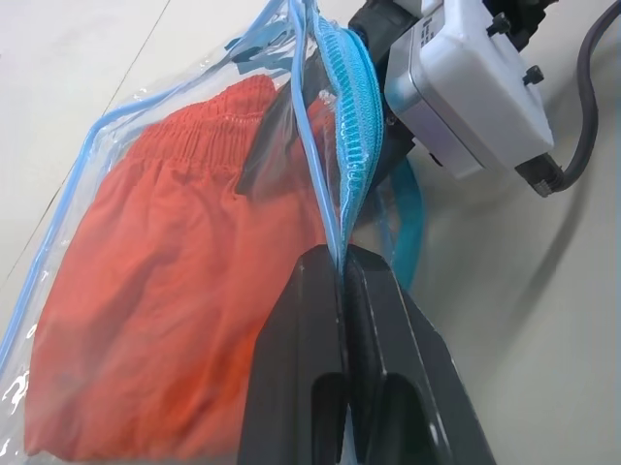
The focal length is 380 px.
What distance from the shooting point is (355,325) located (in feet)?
0.23

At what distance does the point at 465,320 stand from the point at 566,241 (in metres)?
0.06

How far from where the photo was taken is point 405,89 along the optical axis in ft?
0.37

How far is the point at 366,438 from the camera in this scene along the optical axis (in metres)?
0.06

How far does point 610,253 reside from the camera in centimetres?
15.5

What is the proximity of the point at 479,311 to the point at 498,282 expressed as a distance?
0.052ft

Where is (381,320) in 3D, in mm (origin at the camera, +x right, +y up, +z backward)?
(12, -15, -64)

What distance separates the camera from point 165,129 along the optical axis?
0.19 metres

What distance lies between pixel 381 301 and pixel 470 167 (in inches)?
3.13

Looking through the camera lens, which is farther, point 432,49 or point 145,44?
point 145,44

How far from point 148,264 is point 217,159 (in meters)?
0.05

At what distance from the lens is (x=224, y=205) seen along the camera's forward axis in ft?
0.50

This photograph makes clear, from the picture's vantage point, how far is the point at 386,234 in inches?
6.91

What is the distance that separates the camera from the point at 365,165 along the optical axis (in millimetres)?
93

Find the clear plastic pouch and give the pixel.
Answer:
(117, 146)

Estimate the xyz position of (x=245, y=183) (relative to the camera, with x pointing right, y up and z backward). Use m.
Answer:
(-0.026, 0.021, -0.153)

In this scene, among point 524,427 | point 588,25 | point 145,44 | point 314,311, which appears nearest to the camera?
point 314,311

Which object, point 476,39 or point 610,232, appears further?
point 610,232
